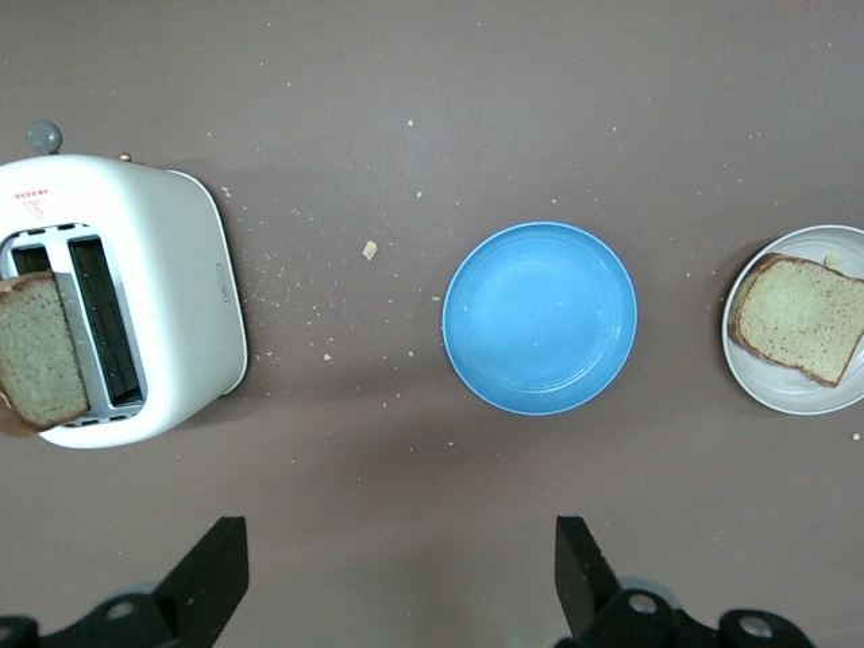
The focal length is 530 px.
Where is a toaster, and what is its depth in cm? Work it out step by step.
Location: (127, 232)
Edges: (90, 157), (152, 435)
Apparent span = √((152 − 90)² + (435 − 157)²) = 285 px
True span ≈ 21.1 cm
Distance = focal length × true span / apparent span = 530 × 21.1 / 285 = 39.2 cm
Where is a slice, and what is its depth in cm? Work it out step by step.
Location: (797, 309)
Edges: (778, 363), (821, 265)
Apparent span = √((821 − 778)² + (363 − 265)²) = 107 px
True span ≈ 10.7 cm
Distance = focal length × true span / apparent span = 530 × 10.7 / 107 = 53.0 cm
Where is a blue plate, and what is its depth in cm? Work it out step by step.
Location: (537, 324)
Edges: (470, 388), (609, 248)
Apparent span = √((609 − 470)² + (388 − 248)²) = 197 px
True span ≈ 20.0 cm
Distance = focal length × true span / apparent span = 530 × 20.0 / 197 = 53.8 cm
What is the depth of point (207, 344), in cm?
45.2
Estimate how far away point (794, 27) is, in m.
0.51
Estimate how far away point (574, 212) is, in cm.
53.8
